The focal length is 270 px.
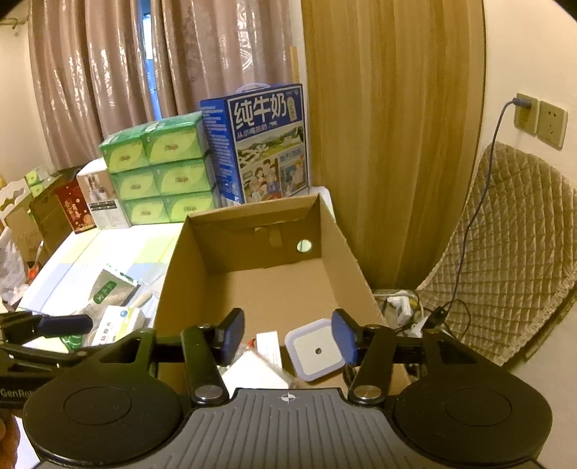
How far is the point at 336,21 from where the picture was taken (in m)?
0.44

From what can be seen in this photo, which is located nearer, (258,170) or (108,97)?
(258,170)

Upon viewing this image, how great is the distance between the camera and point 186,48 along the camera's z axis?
1078 millimetres

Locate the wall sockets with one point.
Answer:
(541, 119)

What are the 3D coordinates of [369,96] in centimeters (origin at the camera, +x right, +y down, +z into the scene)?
(19.6, -36.5, 54.9)

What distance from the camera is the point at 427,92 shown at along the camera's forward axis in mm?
528

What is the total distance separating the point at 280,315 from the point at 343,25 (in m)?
0.62

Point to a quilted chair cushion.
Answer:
[505,248]

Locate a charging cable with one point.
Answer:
(470, 224)

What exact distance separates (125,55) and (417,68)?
1.47m

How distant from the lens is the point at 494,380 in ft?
0.17

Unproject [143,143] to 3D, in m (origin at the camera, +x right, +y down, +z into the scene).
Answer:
(-0.307, -0.227, 0.486)

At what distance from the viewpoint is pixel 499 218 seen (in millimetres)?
488

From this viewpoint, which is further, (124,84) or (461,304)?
(124,84)

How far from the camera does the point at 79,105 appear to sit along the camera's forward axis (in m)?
1.14

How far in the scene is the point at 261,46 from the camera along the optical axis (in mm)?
1074

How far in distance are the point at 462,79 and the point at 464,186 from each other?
0.33 meters

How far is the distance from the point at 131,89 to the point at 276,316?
154.3 centimetres

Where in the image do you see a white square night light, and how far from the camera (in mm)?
[315, 352], 293 mm

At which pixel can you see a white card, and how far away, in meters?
(268, 346), 0.307 meters

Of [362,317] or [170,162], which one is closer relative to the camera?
[362,317]

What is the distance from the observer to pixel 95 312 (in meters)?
0.37

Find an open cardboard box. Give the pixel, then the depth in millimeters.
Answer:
(346, 248), 304 millimeters
